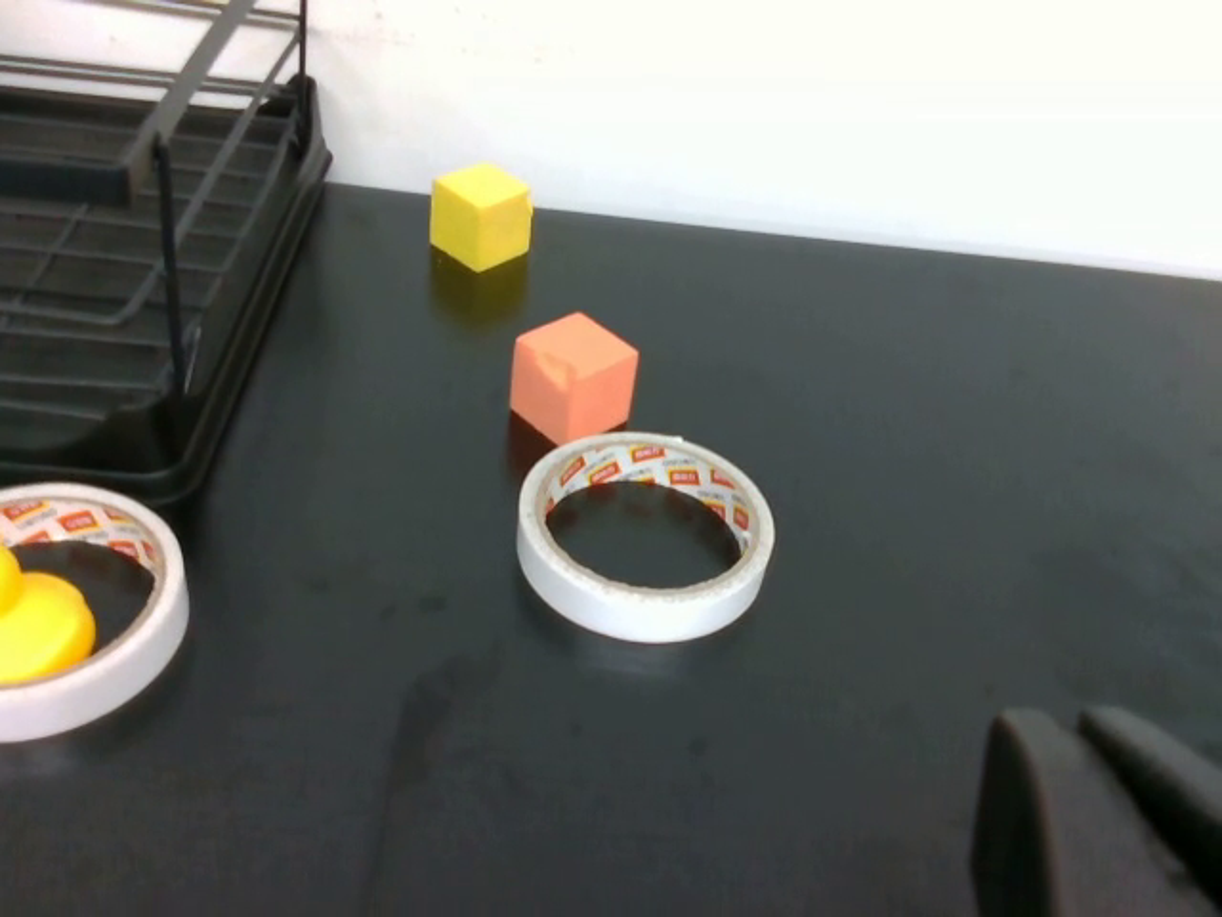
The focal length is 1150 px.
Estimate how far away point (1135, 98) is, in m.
0.673
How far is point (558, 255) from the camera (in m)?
0.640
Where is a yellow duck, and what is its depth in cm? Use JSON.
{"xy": [48, 629], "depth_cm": 36.5}
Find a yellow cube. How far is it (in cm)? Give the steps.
Pixel: (482, 205)
Endpoints: (481, 165), (481, 270)
Size in pixels = 270 - 165 = 105 px
Real size ≈ 5.7 cm
Depth = focal length × real size / size in pixels = 1150 × 5.7 / 105 = 62.4 cm
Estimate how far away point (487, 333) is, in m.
0.572
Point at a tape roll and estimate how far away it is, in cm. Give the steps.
Pixel: (617, 610)
Endpoints: (518, 530), (771, 545)
Size in pixels = √((771 - 518)² + (545 - 530)²) = 253 px
Real size ≈ 10.4 cm
Depth = focal length × real size / size in pixels = 1150 × 10.4 / 253 = 47.3 cm
